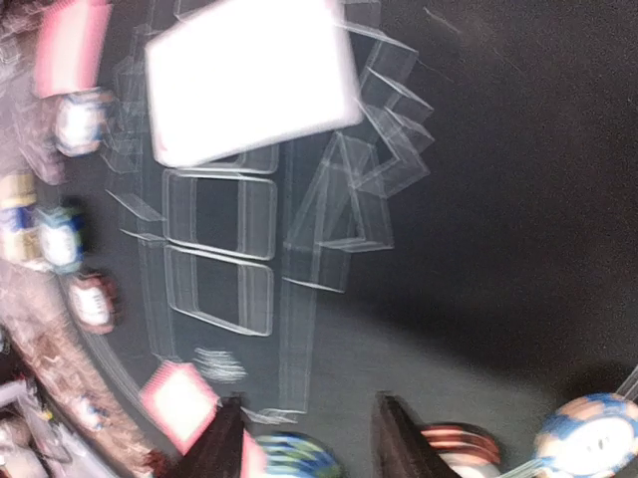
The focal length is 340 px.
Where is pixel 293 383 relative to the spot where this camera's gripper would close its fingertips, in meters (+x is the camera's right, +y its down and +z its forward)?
(-0.008, 0.013, 0.051)

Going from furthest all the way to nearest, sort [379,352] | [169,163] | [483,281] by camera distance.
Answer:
[169,163] > [379,352] > [483,281]

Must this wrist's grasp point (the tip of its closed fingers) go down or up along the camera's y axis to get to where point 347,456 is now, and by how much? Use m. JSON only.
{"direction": "down", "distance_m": 0.051}

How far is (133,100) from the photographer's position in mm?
163

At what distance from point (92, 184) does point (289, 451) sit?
0.20m

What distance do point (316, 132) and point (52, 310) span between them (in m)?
0.33

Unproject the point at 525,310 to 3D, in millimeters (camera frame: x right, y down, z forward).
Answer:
(72, 24, 97)

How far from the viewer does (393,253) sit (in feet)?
0.38

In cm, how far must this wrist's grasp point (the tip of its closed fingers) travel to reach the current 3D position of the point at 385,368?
4.2

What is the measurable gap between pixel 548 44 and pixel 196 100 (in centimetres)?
14.3

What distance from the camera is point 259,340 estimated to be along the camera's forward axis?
0.15 meters

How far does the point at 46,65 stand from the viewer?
0.22 meters

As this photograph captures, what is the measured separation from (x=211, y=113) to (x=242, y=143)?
2.3 centimetres

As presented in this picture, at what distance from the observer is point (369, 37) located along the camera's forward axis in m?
0.10

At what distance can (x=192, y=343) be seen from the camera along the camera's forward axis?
0.561ft

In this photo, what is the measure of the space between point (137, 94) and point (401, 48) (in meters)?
0.14

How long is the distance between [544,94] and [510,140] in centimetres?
2.0

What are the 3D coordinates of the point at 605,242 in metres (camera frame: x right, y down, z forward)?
(0.095, 0.001, 0.081)

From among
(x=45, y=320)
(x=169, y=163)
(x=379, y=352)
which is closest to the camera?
(x=379, y=352)

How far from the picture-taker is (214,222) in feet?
0.49

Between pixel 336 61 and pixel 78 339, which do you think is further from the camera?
pixel 78 339

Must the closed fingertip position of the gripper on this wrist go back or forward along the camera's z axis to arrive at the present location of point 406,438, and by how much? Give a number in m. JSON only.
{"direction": "back", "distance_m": 0.026}

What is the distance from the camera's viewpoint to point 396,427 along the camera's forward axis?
0.07 metres

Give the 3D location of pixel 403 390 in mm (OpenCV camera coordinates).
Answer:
(37, 59, 121)

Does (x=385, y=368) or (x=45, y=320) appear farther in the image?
(x=45, y=320)

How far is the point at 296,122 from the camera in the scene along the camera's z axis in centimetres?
12.3

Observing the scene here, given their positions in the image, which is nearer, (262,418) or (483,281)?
(483,281)
